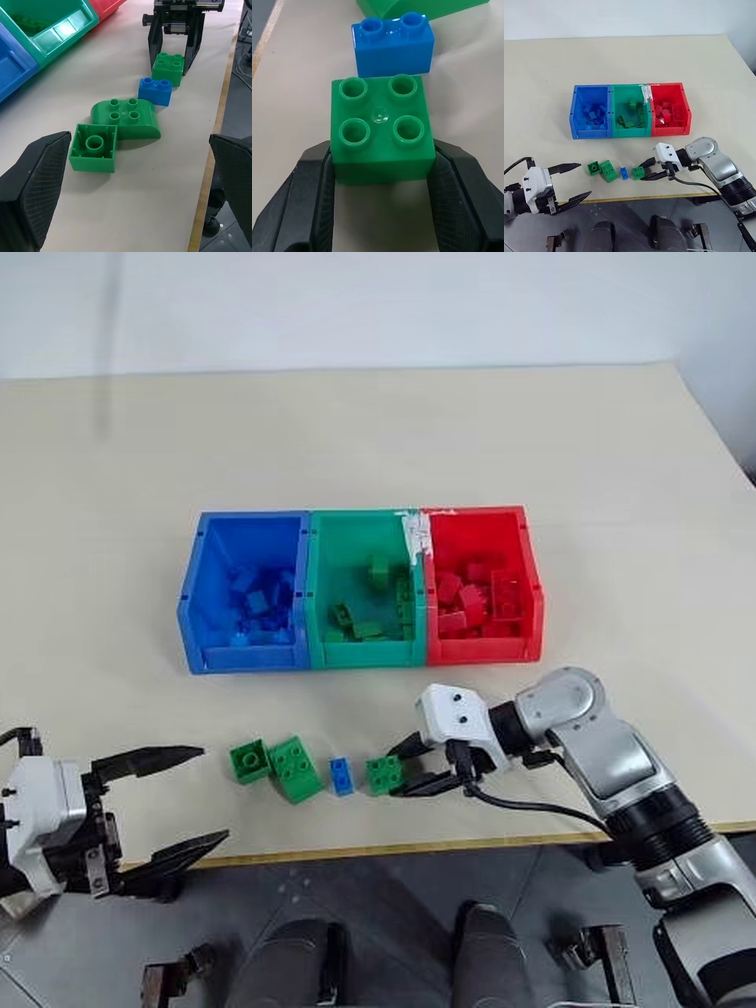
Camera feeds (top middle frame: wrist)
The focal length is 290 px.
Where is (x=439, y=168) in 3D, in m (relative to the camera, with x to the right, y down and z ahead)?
(0.017, 0.012, 0.082)

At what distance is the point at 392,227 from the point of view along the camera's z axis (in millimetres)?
95

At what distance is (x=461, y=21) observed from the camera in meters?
0.15

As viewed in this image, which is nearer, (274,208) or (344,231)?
(274,208)

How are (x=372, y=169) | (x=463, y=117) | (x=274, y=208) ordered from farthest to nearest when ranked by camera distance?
(x=463, y=117) > (x=372, y=169) > (x=274, y=208)

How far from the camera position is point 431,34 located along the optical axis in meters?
0.11

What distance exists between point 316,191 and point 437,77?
0.278 ft

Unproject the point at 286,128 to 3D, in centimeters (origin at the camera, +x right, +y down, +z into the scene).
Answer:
(-3.7, 0.1, 11.6)

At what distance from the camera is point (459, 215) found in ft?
0.22

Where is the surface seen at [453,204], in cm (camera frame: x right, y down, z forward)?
(1.8, 1.9, 7.1)

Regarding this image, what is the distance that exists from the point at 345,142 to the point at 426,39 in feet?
0.19

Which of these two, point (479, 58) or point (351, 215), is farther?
point (479, 58)

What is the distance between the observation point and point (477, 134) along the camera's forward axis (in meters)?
0.11

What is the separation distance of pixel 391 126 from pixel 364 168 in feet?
0.05

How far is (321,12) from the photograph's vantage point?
161mm

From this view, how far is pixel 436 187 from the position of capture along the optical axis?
85 mm

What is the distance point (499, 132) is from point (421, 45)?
1.79 inches

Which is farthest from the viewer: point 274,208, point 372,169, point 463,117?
point 463,117

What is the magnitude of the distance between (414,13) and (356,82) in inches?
1.70

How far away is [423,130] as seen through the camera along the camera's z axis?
0.08 metres

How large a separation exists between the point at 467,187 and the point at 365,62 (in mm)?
68

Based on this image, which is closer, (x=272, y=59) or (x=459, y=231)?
(x=459, y=231)

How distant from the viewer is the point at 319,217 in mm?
63
